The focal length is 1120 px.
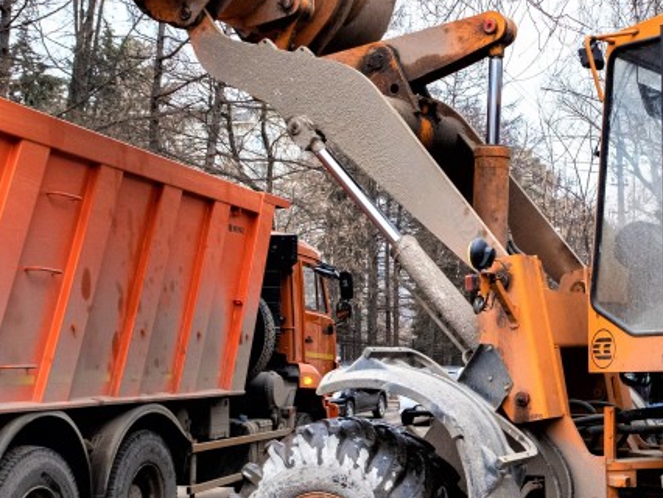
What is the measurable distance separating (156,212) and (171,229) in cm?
28

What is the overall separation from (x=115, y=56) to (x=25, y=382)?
14.6 metres

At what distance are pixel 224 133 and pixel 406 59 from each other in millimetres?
19540

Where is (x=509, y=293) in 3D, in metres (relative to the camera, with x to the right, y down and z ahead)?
(0.85, 0.21, 5.28)

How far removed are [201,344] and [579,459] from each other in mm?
4535

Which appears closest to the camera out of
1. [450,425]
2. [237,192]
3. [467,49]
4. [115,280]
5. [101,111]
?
[450,425]

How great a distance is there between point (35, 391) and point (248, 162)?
713 inches

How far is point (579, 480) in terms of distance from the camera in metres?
5.11

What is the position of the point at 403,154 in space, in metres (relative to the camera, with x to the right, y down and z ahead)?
(0.36, -0.47, 5.54)

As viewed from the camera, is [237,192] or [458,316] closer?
[458,316]

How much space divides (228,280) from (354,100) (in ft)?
13.1

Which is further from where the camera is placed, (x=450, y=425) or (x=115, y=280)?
(x=115, y=280)

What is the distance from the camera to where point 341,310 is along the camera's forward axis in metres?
12.6

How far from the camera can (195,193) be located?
340 inches

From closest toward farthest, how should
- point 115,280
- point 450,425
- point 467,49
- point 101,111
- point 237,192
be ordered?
point 450,425 → point 467,49 → point 115,280 → point 237,192 → point 101,111

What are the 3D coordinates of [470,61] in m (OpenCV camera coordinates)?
(0.77, -1.03, 6.15)

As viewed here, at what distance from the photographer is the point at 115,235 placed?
7722mm

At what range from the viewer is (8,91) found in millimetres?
18498

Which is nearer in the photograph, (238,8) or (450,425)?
(450,425)

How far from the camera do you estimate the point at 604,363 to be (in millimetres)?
5176

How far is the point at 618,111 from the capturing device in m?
5.28

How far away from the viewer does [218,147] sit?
24664 millimetres

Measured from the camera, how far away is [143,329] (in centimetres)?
819
